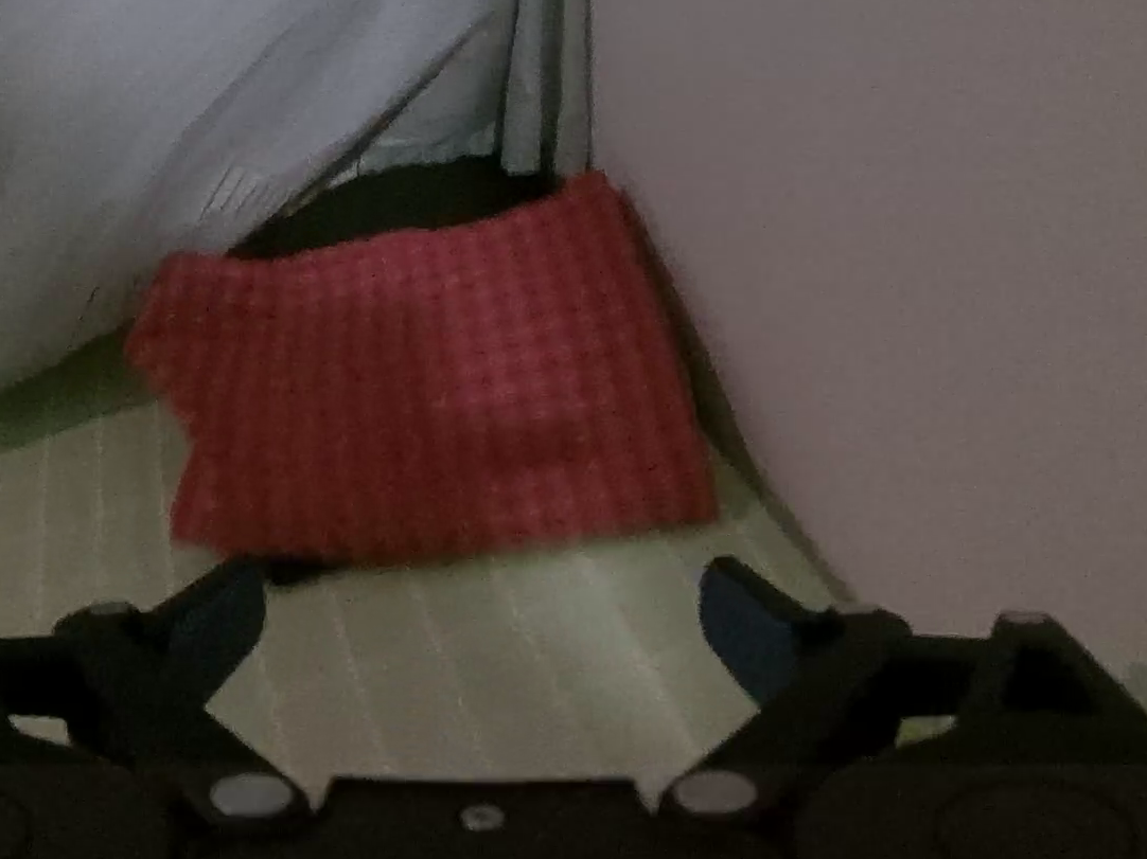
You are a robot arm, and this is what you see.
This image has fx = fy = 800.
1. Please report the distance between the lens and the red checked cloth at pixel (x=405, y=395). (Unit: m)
~0.365 m
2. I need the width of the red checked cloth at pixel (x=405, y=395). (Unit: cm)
~22.7 cm
